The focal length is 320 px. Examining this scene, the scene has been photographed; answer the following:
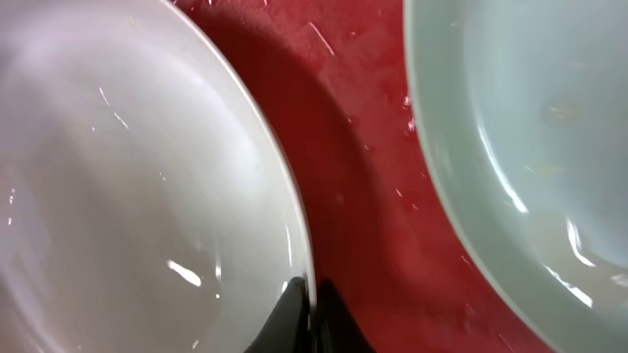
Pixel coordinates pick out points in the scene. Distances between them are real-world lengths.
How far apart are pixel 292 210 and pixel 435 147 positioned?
43 millimetres

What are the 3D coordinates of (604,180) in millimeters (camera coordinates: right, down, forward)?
(71, 1, 77)

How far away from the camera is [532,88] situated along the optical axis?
0.078 meters

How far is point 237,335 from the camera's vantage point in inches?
4.09

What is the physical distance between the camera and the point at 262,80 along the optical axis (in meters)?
0.097

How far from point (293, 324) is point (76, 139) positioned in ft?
0.338

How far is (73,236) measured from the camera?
0.121 metres

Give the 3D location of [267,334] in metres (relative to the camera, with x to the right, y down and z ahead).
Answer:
(-0.008, 0.031, 0.061)

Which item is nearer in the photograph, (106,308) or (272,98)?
(272,98)

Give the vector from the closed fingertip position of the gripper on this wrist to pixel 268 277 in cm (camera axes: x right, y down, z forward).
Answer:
(-1.3, -0.3, 0.3)

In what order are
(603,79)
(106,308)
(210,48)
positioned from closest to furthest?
(603,79)
(210,48)
(106,308)

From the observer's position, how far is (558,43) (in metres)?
0.075

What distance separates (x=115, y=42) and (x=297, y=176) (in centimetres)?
7.4

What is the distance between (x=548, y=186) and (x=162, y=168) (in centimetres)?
11.2

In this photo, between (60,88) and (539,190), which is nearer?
(539,190)

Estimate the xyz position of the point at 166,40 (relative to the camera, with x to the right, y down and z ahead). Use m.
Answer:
(-0.045, -0.042, 0.098)

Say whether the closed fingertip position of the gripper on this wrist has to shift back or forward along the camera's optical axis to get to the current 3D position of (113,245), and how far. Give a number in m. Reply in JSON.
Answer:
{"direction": "forward", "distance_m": 0.021}

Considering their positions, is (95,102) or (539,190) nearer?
(539,190)

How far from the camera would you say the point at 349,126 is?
0.301 ft

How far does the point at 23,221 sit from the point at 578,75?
7.50 inches

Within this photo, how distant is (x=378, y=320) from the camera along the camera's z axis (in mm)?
99

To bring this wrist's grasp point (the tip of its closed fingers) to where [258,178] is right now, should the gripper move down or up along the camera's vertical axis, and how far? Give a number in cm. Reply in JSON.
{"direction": "up", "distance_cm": 3.4}

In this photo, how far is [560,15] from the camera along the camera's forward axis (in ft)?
0.242

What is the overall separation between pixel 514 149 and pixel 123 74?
119 millimetres

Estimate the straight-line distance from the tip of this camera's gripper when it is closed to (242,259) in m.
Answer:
0.024

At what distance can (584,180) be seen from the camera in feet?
0.255

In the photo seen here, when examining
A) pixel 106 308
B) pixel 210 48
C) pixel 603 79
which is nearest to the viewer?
pixel 603 79
